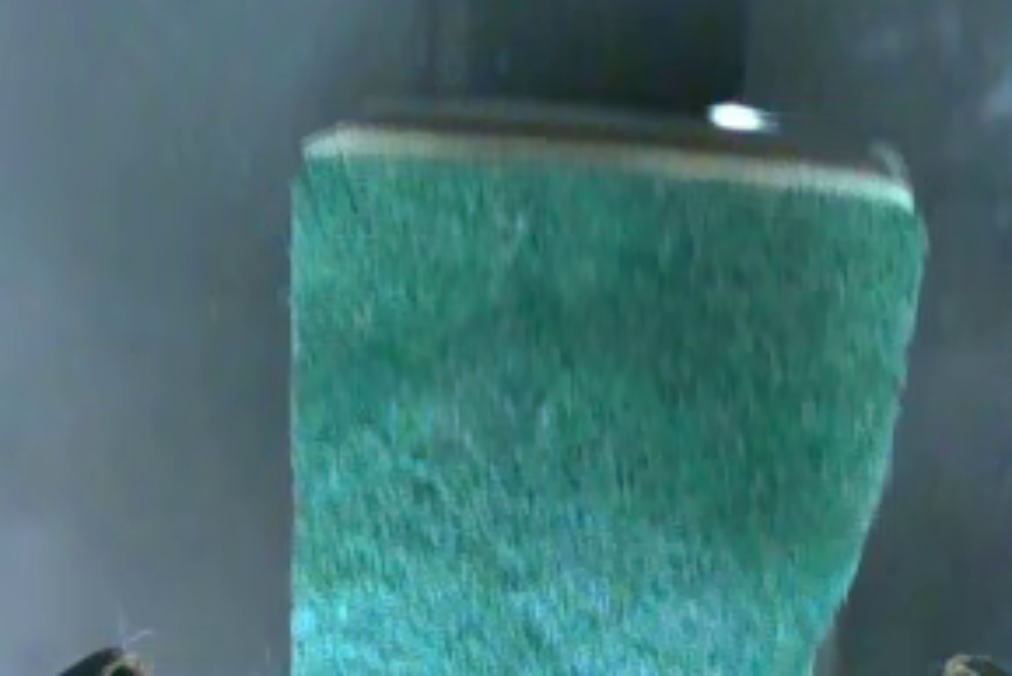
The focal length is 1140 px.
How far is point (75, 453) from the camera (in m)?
0.137
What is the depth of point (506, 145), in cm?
9.9
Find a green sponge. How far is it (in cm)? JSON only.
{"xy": [604, 320], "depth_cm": 10.0}
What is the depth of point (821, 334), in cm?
9.9
